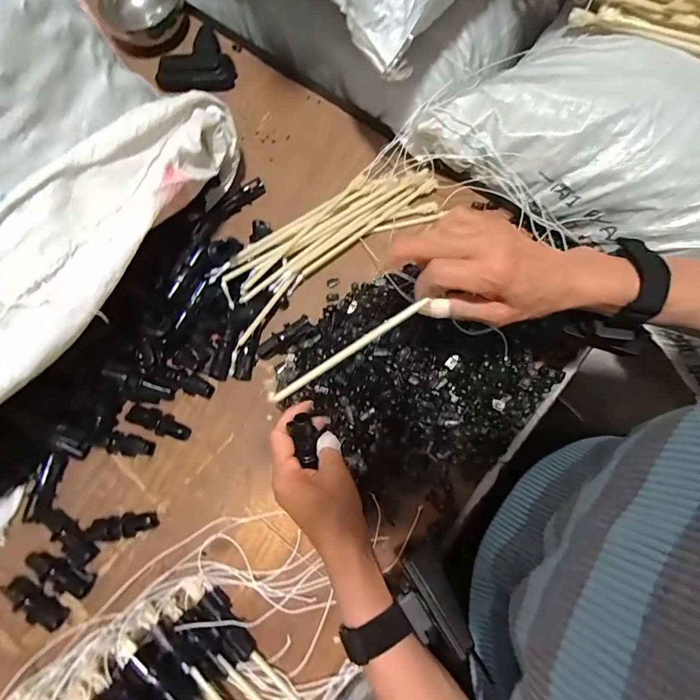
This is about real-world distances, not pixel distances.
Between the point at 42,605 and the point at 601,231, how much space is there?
28.16 inches

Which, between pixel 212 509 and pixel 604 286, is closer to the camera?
pixel 604 286

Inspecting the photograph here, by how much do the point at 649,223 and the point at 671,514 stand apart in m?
0.382

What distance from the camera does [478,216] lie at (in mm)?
316

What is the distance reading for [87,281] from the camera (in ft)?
1.157

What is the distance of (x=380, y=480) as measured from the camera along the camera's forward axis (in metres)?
0.419

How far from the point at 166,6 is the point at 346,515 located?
714 millimetres

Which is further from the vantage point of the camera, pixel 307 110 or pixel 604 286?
pixel 307 110

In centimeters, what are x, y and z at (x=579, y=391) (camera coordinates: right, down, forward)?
(41.9, 7.6, 75.4)

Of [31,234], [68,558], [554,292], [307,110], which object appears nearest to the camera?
[554,292]

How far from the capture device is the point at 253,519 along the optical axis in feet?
1.364

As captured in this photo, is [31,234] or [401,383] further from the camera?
[401,383]

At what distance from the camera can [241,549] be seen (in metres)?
0.411

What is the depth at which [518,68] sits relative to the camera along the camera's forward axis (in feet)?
1.587

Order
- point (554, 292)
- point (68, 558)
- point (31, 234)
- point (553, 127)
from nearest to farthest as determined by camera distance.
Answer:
point (554, 292) < point (31, 234) < point (68, 558) < point (553, 127)

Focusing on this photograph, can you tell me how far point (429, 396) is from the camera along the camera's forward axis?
43.2 cm

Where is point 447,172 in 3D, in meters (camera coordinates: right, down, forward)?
(0.122, -0.222, 0.515)

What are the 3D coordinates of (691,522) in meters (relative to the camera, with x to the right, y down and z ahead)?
(0.166, 0.084, 0.201)

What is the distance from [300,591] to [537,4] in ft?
2.711

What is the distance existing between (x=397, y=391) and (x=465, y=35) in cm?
48.1

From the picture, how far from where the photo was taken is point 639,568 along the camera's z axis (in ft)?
0.666

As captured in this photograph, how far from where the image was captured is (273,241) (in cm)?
47.2

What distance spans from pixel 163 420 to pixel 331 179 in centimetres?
36.7
